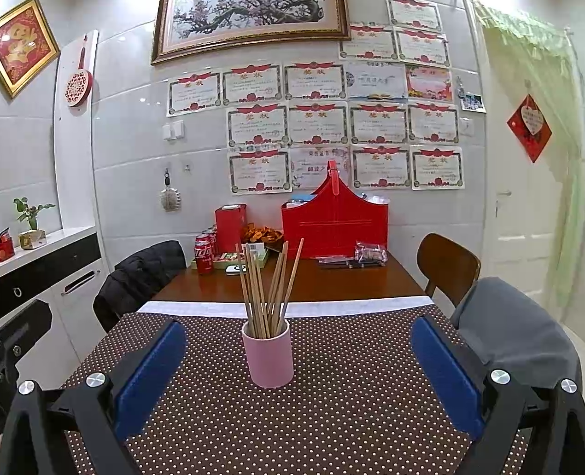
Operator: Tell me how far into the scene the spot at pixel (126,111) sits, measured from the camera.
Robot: The camera is separated from the spot at pixel (126,111) by 117.5 cm.
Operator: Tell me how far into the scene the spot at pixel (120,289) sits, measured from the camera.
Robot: The camera is separated from the spot at pixel (120,289) by 76.7 cm.
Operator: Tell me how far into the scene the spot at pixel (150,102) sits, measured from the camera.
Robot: The camera is separated from the spot at pixel (150,102) by 116.1 cm.
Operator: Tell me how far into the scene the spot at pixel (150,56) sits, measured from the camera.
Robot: The camera is separated from the spot at pixel (150,56) by 109.1 cm.
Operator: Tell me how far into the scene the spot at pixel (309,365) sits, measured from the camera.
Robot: The camera is separated from the spot at pixel (309,365) by 49.8 cm.
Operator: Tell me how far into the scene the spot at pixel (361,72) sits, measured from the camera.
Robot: The camera is separated from the spot at pixel (361,72) by 107.9 cm.
